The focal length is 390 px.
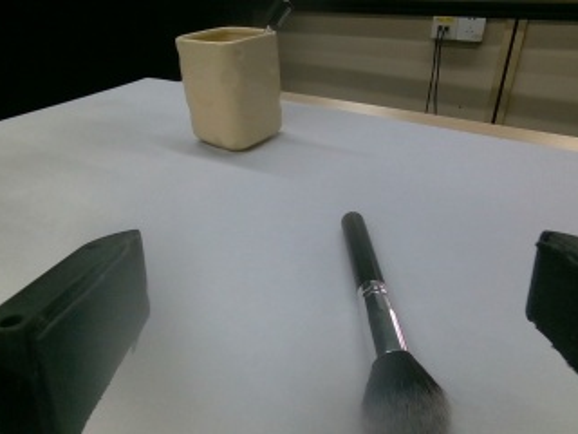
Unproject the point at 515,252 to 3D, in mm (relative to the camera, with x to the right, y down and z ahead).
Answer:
(151, 23, 255)

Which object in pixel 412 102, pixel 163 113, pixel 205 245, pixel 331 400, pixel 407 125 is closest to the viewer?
pixel 331 400

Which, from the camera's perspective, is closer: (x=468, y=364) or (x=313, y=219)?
(x=468, y=364)

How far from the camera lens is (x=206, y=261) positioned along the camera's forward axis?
267 mm

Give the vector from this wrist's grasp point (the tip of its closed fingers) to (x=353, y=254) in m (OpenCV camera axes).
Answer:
(0.028, 0.017, 0.134)

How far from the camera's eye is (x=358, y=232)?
26.0 cm

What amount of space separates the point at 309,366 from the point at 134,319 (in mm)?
127

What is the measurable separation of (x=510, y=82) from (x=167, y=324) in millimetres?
1492

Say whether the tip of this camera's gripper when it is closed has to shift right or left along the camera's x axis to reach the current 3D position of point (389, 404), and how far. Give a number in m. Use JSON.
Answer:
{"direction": "right", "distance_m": 0.027}

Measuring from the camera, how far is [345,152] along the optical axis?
15.72 inches

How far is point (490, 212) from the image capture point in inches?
11.64

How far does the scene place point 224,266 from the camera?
26.1 cm

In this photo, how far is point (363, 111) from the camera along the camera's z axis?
0.57m

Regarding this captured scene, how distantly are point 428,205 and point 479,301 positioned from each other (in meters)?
0.10

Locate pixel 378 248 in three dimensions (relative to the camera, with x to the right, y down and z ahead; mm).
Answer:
(61, 22, 267)

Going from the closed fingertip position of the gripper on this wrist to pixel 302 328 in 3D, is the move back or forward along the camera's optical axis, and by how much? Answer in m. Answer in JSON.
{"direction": "forward", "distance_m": 0.102}

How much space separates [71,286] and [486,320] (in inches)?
8.18

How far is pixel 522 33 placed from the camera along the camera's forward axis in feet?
4.11

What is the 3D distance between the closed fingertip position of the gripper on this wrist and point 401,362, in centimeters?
8.4

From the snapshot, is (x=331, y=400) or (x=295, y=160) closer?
(x=331, y=400)

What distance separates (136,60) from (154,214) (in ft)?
3.20

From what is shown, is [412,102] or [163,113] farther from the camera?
[412,102]

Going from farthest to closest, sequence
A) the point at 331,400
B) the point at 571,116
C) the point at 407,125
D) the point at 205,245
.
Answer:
the point at 571,116
the point at 407,125
the point at 205,245
the point at 331,400

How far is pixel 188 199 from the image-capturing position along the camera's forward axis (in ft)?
1.10

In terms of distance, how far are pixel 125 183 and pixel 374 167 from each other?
23.4cm

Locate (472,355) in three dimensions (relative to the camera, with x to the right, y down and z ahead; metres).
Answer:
(0.092, 0.069, 0.192)

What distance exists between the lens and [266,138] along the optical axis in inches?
16.89
